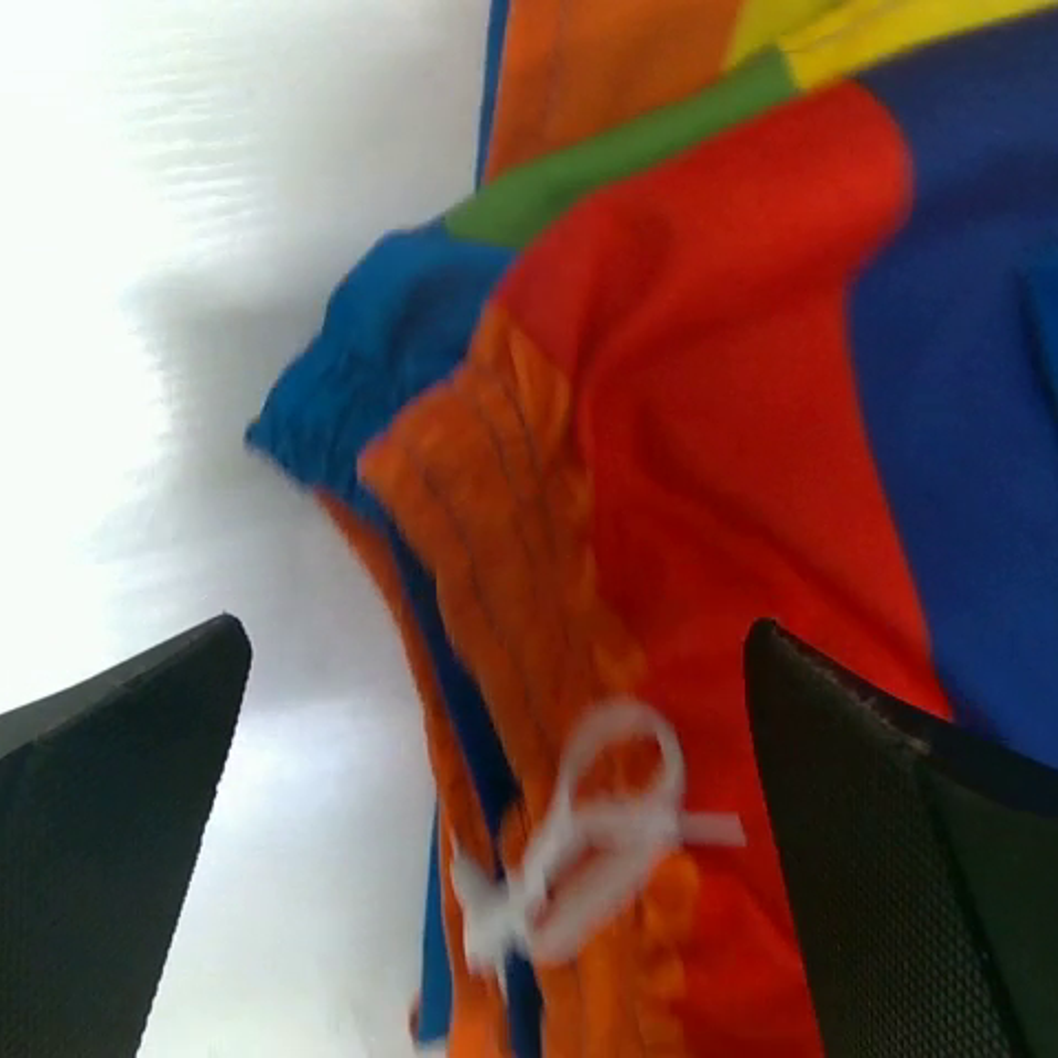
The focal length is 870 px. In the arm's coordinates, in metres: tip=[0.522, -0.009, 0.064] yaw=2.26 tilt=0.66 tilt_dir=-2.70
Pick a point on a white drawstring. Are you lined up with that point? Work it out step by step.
White drawstring: pixel (629, 832)
Where the gripper would land if it went straight down: (489, 633)
Gap right in the picture ≈ 0.023 m
Gap up in the picture ≈ -0.035 m
Picture right, in the arm's axes = (cos(yaw), sin(yaw)) = (cos(2.26), sin(2.26)) = (-0.636, 0.772)
Picture up, in the arm's axes = (-sin(yaw), cos(yaw)) = (-0.772, -0.636)
Move = gap right * picture right + gap up * picture up = 0.023 * (-0.636, 0.772) + (-0.035) * (-0.772, -0.636) = (0.012, 0.040) m
New position = tip + move = (0.522, -0.009) + (0.012, 0.040) = (0.534, 0.031) m
Length of the move = sqrt(0.012^2 + 0.040^2) = 0.042 m
Lined up (within 0.02 m)? 0.042 >= 0.02, so no
